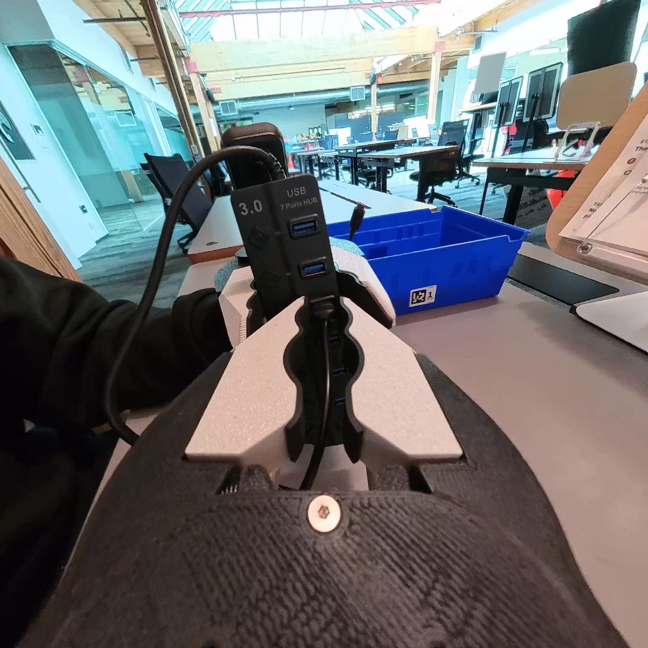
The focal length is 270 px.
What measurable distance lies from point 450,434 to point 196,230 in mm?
1296

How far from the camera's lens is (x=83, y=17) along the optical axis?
167.24 inches

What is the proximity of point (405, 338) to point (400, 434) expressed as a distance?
317mm

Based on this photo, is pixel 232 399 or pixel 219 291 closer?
pixel 232 399

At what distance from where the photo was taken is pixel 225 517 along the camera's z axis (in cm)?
4.9

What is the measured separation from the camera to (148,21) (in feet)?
11.70

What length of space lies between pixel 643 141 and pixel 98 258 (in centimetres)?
486.9

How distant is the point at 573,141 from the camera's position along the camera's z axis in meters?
1.74

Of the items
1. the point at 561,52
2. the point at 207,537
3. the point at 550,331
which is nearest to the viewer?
the point at 207,537

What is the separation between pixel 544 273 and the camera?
18.76 inches

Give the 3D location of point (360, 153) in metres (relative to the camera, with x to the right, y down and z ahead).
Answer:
(0.523, -2.435, 3.881)

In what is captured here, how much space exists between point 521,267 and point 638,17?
1537 mm

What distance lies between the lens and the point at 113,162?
4510mm

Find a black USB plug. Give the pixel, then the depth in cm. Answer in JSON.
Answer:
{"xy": [322, 310], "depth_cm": 14.8}

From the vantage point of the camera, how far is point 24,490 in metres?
0.25

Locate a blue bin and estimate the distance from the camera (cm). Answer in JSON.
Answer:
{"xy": [438, 259], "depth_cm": 36.6}

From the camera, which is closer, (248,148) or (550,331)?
(248,148)

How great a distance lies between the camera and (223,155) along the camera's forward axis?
12.8cm

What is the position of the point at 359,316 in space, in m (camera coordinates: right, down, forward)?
(0.015, -0.003, 0.114)

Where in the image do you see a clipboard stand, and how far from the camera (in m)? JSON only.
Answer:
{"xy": [571, 211], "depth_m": 0.331}
